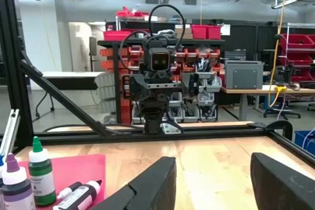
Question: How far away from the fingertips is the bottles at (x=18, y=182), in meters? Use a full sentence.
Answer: Measured at the fingertips, my distance to the bottles at (x=18, y=182) is 0.347 meters.

